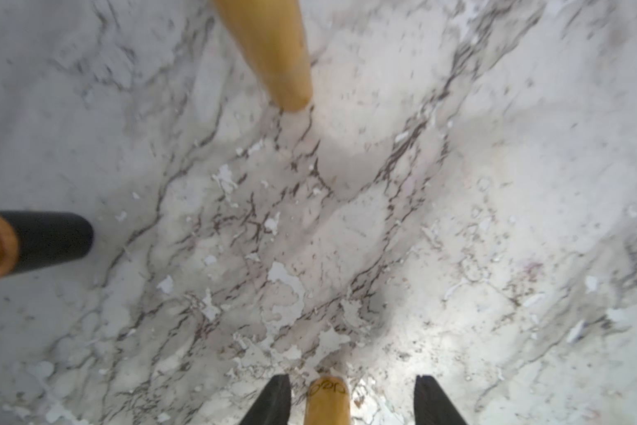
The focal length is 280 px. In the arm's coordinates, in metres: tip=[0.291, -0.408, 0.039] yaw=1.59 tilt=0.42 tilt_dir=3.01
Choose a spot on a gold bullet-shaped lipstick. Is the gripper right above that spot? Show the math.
Gold bullet-shaped lipstick: pixel (327, 416)
Where the gripper would land: (345, 349)
Error right in the image ≈ -0.008 m
Error up in the image ≈ -0.013 m
Image right, in the arm's axes = (cos(yaw), sin(yaw)) = (cos(1.59), sin(1.59)) = (-0.019, 1.000)
Image up, in the arm's axes = (-sin(yaw), cos(yaw)) = (-1.000, -0.019)
Move = error right * image right + error up * image up = -0.008 * (-0.019, 1.000) + (-0.013) * (-1.000, -0.019) = (0.013, -0.008) m
New position = tip + move = (0.291, -0.408) + (0.013, -0.008) = (0.304, -0.416) m
Distance to move = sqrt(0.013^2 + (-0.008)^2) = 0.015 m
Lined up (within 0.02 m)? 0.015 < 0.02, so yes
